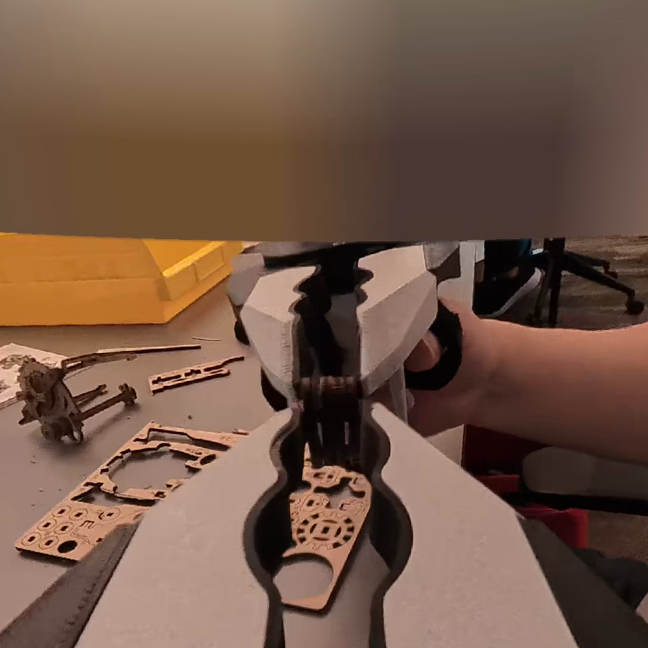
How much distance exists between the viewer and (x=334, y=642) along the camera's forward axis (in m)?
0.216

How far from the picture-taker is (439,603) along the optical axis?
0.237ft

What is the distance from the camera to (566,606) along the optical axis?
0.235ft

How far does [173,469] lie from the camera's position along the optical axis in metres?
0.360

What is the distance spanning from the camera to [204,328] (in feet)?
2.002
